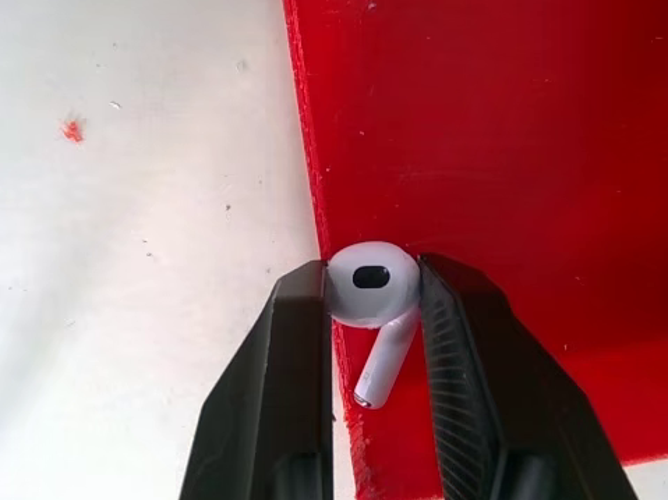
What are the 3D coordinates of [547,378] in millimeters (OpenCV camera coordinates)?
(26, 15, 66)

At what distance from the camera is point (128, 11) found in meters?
0.107

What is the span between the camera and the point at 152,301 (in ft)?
0.402

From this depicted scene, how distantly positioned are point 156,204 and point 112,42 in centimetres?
3.4

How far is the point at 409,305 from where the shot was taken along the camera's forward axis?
0.322ft

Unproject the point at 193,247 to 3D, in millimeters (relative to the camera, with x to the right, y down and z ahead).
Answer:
(-31, -1, 120)

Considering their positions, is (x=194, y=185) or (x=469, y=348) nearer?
(x=469, y=348)

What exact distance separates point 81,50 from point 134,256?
0.044 m

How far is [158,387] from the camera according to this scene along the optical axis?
0.421 feet

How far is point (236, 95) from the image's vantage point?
0.366ft

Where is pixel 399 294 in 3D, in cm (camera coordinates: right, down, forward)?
(1.1, 0.8, 9.6)

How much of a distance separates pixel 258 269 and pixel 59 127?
51 mm

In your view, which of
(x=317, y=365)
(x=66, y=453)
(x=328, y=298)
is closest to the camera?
(x=317, y=365)

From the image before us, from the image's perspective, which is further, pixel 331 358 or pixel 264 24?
pixel 264 24

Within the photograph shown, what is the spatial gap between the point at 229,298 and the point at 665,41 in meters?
0.103

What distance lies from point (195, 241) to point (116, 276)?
19mm

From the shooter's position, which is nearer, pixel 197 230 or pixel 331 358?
pixel 331 358

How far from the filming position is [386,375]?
0.354 feet

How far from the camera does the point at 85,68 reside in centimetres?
11.0

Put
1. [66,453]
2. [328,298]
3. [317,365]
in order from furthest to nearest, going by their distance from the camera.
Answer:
[66,453]
[328,298]
[317,365]

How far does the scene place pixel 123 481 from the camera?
0.441 feet

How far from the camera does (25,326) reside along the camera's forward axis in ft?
0.404

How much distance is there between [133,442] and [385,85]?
0.100 meters
